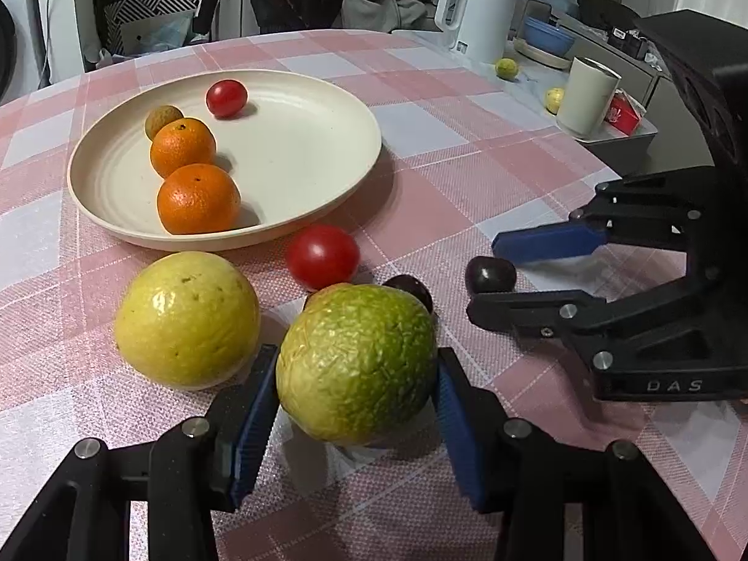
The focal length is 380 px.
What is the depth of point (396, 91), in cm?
33.7
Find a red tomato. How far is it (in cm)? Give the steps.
Position in the image: (323, 256)
Opposite edges: (287, 265), (358, 246)
Apparent size = sqrt((358 - 287)^2 + (265 - 246)^2) = 73 px
Real size ≈ 2.9 cm
Depth = focal length * real size / apparent size = 380 * 2.9 / 73 = 15.1 cm
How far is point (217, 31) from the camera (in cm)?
115.7
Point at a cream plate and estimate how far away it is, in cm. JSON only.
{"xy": [305, 147], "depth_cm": 24.2}
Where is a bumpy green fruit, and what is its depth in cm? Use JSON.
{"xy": [354, 338], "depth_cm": 9.7}
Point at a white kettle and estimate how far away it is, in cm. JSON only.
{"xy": [480, 18], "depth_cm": 68.2}
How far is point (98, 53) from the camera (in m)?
0.964
